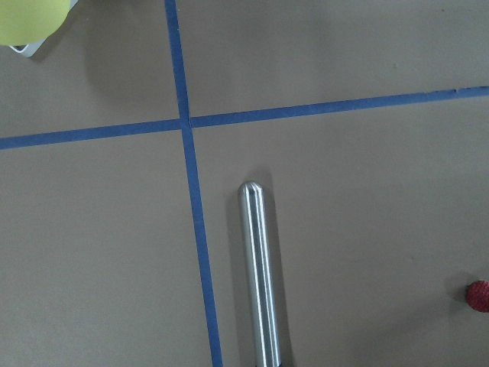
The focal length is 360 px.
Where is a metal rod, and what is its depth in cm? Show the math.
Pixel: (252, 199)
Edges: (249, 275), (271, 273)
Apparent size = sqrt((271 - 249)**2 + (275 - 273)**2) = 22 px
True size ~ 2.1 cm
Distance from the camera = focal length * true size / apparent size = 360 * 2.1 / 22 = 34.4 cm
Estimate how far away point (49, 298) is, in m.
0.325
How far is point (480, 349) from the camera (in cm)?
37.1
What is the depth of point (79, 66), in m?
0.314
